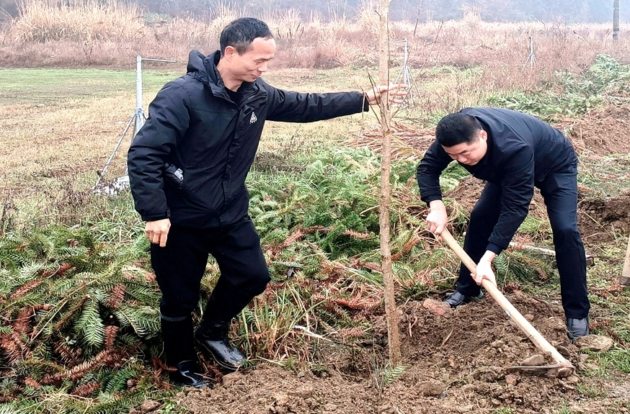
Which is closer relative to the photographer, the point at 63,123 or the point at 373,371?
the point at 373,371

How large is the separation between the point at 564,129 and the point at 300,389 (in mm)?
7423

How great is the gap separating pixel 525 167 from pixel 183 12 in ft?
129

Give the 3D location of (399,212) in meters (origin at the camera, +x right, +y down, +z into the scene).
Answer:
(0.75, 0.04, 5.18)

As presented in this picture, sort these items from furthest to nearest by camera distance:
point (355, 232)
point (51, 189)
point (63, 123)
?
1. point (63, 123)
2. point (51, 189)
3. point (355, 232)

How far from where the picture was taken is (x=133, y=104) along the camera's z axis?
12626 mm

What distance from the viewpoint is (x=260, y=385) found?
10.1ft

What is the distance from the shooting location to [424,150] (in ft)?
26.4

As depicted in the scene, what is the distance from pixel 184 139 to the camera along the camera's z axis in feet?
9.29

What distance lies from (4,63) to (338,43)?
11307 mm

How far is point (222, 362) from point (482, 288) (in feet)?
6.29

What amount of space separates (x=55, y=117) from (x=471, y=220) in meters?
9.43

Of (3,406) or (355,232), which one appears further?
(355,232)

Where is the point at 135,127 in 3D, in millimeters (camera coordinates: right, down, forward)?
(-1918, -845, 6253)

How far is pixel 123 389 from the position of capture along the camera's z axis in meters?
3.16

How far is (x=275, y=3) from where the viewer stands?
146 ft

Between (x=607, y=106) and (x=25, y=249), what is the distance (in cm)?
1023

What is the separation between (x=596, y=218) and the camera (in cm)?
569

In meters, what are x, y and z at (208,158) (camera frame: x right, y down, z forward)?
(-0.52, -0.24, 2.87)

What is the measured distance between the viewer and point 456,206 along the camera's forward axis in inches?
213

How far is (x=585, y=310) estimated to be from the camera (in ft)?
11.5

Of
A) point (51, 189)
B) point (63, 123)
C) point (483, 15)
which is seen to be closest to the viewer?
point (51, 189)

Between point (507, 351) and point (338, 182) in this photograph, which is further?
point (338, 182)
